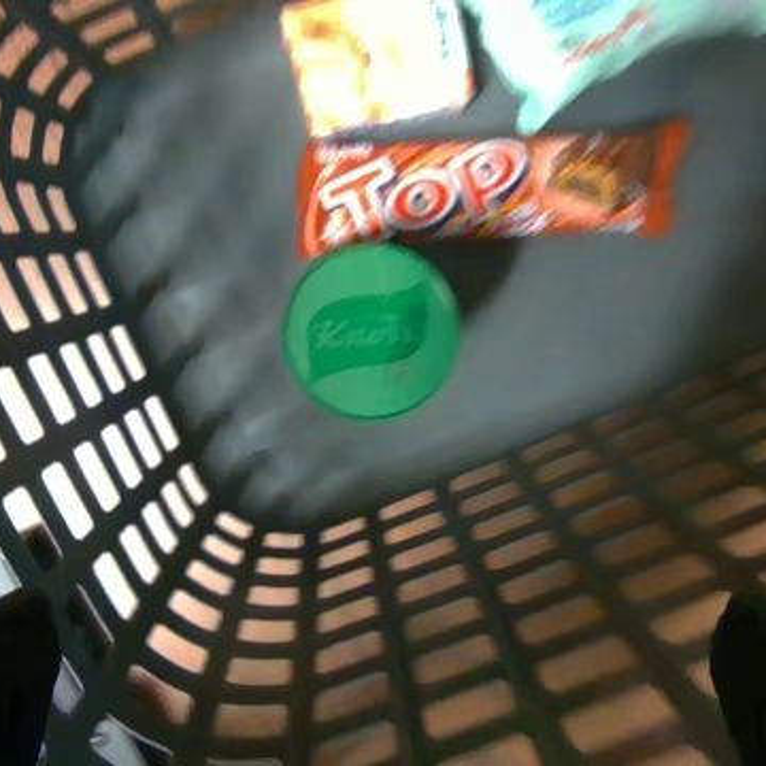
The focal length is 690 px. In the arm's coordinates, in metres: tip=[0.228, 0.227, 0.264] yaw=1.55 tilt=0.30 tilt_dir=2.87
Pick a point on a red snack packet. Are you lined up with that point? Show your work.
Red snack packet: at (541, 184)
Where the gripper would land: (343, 402)
Gap right in the image ~ 0.091 m
Gap up in the image ~ 0.088 m
Image right, in the arm's axes = (cos(yaw), sin(yaw)) = (cos(1.55), sin(1.55)) = (0.021, 1.000)
Image up, in the arm's axes = (-sin(yaw), cos(yaw)) = (-1.000, 0.021)
Move = gap right * image right + gap up * image up = 0.091 * (0.021, 1.000) + 0.088 * (-1.000, 0.021) = (-0.086, 0.093) m
Target = tip + move = (0.228, 0.227) + (-0.086, 0.093) = (0.142, 0.320) m
Length of the move = sqrt((-0.086)**2 + 0.093**2) = 0.127 m
Lined up (within 0.02 m)? 0.127 >= 0.02, so no
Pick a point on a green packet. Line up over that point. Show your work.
Green packet: at (560, 43)
Where the gripper would land: (343, 402)
Gap right in the image ~ 0.092 m
Gap up in the image ~ 0.143 m
Image right, in the arm's axes = (cos(yaw), sin(yaw)) = (cos(1.55), sin(1.55)) = (0.021, 1.000)
Image up, in the arm's axes = (-sin(yaw), cos(yaw)) = (-1.000, 0.021)
Move = gap right * image right + gap up * image up = 0.092 * (0.021, 1.000) + 0.143 * (-1.000, 0.021) = (-0.141, 0.095) m
Target = tip + move = (0.228, 0.227) + (-0.141, 0.095) = (0.087, 0.322) m
Length of the move = sqrt((-0.141)**2 + 0.095**2) = 0.170 m
Lined up before the move (within 0.02 m)? 0.170 >= 0.02, so no
